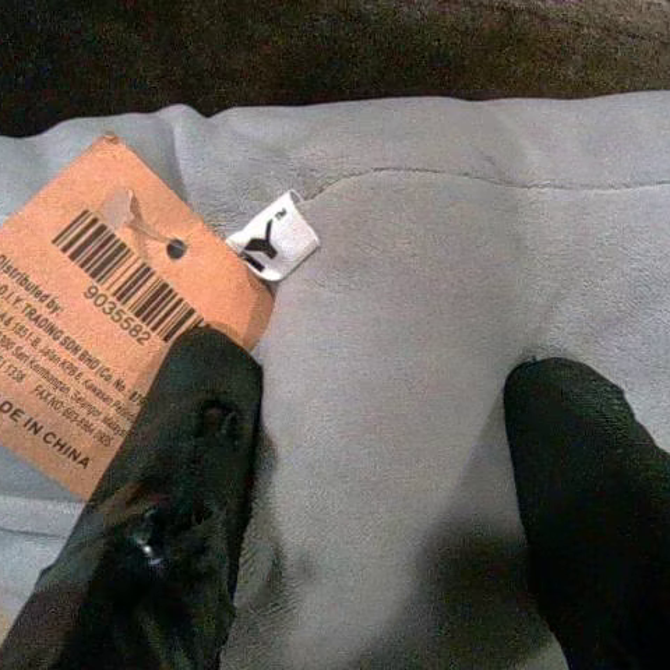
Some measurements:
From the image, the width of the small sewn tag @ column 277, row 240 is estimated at 0.013 metres.
